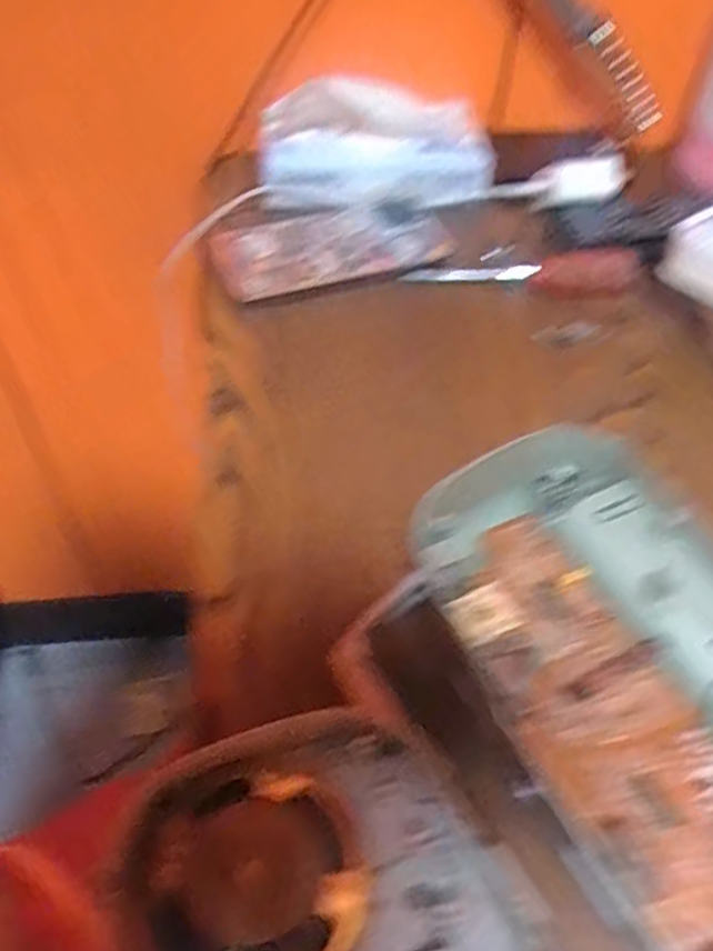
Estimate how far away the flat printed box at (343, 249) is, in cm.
48.2
